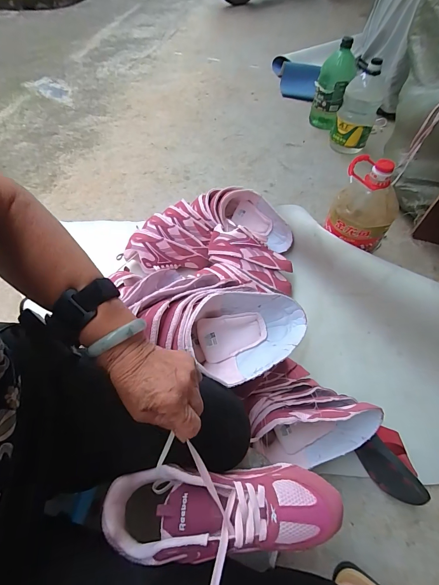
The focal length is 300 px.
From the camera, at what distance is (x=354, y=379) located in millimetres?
788

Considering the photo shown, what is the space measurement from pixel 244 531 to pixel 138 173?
124.7 centimetres

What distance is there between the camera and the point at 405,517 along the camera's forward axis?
61.4 cm

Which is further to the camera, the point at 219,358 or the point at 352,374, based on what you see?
the point at 352,374

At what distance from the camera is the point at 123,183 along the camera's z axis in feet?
4.00

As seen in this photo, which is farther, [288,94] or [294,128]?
[288,94]

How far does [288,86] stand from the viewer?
5.464 feet

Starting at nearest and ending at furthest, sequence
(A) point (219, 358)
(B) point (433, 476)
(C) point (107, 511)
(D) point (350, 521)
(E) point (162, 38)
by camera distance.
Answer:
(C) point (107, 511) → (A) point (219, 358) → (D) point (350, 521) → (B) point (433, 476) → (E) point (162, 38)

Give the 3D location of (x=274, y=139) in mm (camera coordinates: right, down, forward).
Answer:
(258, -717, 1388)

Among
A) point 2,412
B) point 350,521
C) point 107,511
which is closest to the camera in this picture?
point 2,412

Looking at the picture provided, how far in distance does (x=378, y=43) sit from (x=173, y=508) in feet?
7.08

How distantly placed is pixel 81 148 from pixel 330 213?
1.17m

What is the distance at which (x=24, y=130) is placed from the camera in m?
1.44

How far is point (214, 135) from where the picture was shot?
1.42 meters

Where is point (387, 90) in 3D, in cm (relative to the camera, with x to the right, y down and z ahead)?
(82.6, -99.4, 145.8)

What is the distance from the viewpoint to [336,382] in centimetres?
78.9

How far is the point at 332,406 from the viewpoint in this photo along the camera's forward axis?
599 mm

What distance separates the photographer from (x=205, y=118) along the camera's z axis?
1527 mm

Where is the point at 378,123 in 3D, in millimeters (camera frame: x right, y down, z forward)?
(778, -829, 1454)

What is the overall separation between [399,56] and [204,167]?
1057 mm

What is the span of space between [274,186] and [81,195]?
30.20 inches

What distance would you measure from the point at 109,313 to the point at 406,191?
3.617 feet

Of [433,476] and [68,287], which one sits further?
[433,476]
